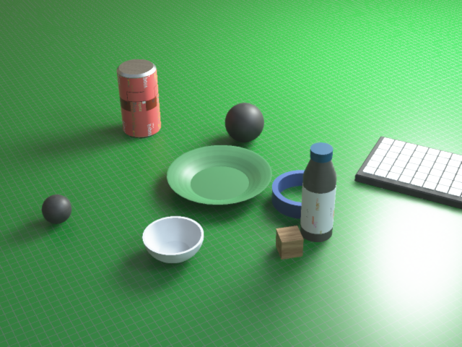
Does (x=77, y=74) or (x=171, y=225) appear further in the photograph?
(x=77, y=74)

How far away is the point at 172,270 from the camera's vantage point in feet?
3.259

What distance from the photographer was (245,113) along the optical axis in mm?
1217

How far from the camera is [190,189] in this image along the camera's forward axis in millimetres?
1140

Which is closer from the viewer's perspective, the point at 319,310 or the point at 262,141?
the point at 319,310

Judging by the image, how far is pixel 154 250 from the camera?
978 mm

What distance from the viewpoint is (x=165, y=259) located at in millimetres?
979

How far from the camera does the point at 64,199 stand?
1065 millimetres

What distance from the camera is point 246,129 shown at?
121.8 centimetres

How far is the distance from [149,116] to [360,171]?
0.367m

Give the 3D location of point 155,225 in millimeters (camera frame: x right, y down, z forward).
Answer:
(-105, 73, 1029)

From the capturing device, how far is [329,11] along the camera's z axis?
173.6 centimetres

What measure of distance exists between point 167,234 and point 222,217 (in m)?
0.093

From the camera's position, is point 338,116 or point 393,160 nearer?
point 393,160

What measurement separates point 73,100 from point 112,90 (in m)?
0.078

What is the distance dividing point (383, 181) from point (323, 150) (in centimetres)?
20.1

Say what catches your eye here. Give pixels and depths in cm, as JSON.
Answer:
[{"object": "cube", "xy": [289, 242], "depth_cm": 99.4}, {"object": "plate", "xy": [219, 174], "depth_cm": 117.3}]

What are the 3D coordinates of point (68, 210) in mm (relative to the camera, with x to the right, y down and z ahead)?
(-234, 53, 1065)
